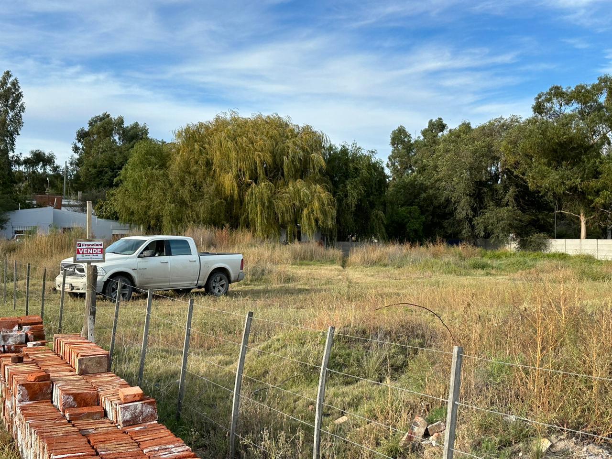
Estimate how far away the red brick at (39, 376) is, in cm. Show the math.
Edge pixels: (26, 377), (49, 375)
Physical size ~ 21.4 cm
Apparent size = sqrt((49 - 26)**2 + (377 - 375)**2) = 23 px
Focal length ~ 580 px
Depth = focal length * physical size / apparent size = 580 * 21.4 / 23 = 539.7 cm
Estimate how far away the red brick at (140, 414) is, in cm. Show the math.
Edge pixels: (117, 416), (157, 409)
Physical size ~ 32.7 cm
Apparent size = sqrt((157 - 117)**2 + (416 - 409)**2) = 41 px
Depth = focal length * physical size / apparent size = 580 * 32.7 / 41 = 462.6 cm
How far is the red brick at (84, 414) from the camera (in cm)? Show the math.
Edge pixels: (64, 415), (104, 412)
Physical size ~ 33.7 cm
Apparent size = sqrt((104 - 64)**2 + (415 - 412)**2) = 40 px
Depth = focal length * physical size / apparent size = 580 * 33.7 / 40 = 488.6 cm
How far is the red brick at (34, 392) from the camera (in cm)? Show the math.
Edge pixels: (16, 392), (52, 389)
Physical size ~ 32.4 cm
Apparent size = sqrt((52 - 16)**2 + (392 - 389)**2) = 36 px
Depth = focal length * physical size / apparent size = 580 * 32.4 / 36 = 522.0 cm
